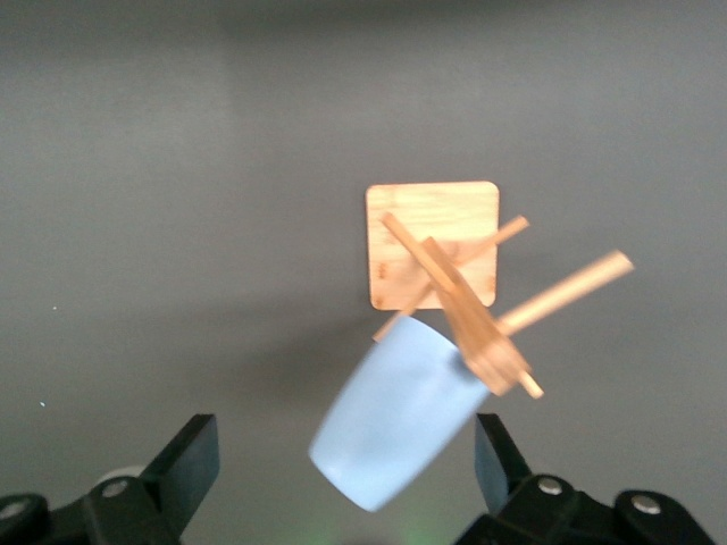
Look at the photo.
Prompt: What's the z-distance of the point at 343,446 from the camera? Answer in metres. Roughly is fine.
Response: 0.26 metres or so.

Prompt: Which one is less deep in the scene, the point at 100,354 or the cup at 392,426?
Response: Closer: the cup at 392,426

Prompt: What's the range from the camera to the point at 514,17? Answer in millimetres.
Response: It's roughly 504 millimetres from the lens.

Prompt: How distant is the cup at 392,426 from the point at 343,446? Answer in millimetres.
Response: Close to 31 millimetres.

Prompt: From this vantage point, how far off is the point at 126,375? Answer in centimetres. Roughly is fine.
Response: The camera is 62 centimetres from the point at 126,375.

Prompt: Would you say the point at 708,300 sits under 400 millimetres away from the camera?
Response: No.

